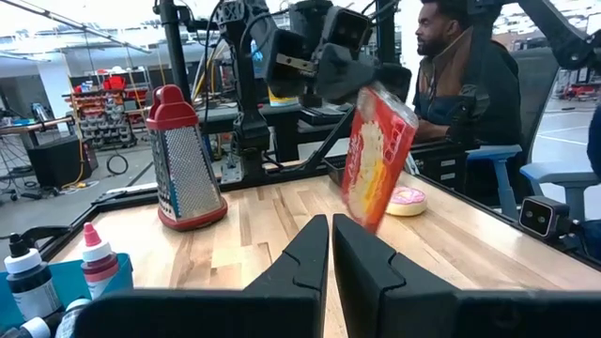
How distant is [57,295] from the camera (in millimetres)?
351

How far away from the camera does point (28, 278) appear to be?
1.054ft

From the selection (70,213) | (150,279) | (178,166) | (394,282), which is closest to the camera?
(394,282)

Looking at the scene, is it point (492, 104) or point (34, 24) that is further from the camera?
point (34, 24)

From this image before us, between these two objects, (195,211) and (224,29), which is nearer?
(195,211)

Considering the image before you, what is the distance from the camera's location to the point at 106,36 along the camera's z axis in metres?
4.076

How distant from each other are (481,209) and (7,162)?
5337 millimetres

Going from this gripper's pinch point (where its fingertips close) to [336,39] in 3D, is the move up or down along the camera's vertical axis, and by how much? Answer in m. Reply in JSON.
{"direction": "up", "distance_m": 0.183}

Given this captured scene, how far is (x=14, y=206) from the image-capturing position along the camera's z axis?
3.460 metres

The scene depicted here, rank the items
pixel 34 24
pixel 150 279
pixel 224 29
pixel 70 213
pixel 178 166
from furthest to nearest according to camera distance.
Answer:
pixel 34 24
pixel 70 213
pixel 224 29
pixel 178 166
pixel 150 279

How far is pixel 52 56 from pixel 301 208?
5.107 metres

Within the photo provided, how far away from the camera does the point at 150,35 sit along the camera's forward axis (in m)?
4.163

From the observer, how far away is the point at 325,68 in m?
0.344

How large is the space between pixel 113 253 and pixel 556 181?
0.993 m

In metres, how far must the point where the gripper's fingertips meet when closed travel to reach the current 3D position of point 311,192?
0.568

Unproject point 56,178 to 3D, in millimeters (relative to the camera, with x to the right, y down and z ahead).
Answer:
(-3003, 84, 3665)

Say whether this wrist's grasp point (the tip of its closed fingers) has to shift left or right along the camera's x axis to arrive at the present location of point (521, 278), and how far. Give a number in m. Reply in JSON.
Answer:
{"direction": "right", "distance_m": 0.243}

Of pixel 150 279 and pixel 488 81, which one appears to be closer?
pixel 150 279

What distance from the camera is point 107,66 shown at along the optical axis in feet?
13.737

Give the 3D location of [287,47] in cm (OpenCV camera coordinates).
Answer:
(-1.7, -14.1, 34.3)

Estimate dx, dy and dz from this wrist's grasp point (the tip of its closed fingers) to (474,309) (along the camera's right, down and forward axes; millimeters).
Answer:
(10, -3, -74)

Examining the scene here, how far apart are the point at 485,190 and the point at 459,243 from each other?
716 millimetres

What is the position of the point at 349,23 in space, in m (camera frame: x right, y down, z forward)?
(0.057, -0.182, 0.370)

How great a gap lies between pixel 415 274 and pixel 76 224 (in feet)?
2.336

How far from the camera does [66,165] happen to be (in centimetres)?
378.6

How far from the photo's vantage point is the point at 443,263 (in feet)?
1.282

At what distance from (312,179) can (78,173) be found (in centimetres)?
434.2
